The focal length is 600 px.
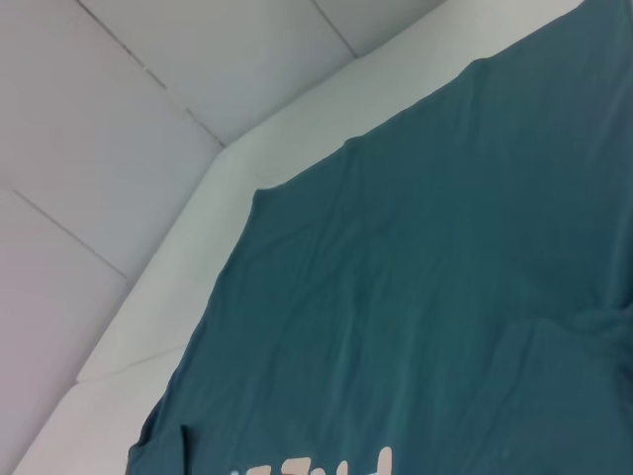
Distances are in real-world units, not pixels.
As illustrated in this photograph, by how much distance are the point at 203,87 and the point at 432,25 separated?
0.522 m

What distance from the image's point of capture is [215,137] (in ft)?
4.312

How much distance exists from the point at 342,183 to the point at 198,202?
517 mm

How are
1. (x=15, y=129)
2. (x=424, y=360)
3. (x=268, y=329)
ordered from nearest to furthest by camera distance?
1. (x=424, y=360)
2. (x=268, y=329)
3. (x=15, y=129)

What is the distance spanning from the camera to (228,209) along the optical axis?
990mm

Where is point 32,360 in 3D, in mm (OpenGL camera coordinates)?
(-449, -188, -937)

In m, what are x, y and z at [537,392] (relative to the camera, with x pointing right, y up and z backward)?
(0.117, -0.083, -0.328)

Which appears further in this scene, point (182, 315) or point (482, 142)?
point (182, 315)

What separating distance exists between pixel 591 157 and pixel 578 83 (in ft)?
0.362

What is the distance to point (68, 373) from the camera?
0.974m

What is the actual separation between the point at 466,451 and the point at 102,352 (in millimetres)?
748

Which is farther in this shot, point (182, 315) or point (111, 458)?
point (182, 315)

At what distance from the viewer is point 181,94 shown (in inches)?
49.47

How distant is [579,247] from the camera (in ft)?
1.249

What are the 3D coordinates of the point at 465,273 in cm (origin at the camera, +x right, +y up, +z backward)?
(10.5, -2.5, -44.2)

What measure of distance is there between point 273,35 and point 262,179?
0.970 ft

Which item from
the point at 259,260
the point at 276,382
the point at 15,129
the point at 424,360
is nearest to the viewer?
the point at 424,360

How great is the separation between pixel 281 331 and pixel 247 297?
12.1 centimetres

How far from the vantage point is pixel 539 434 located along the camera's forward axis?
0.310m

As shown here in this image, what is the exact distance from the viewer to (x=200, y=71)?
1.199 m

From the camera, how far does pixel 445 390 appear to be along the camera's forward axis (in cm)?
37.6

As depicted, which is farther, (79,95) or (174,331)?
(79,95)

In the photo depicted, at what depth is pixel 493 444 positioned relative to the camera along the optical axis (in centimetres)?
32.5
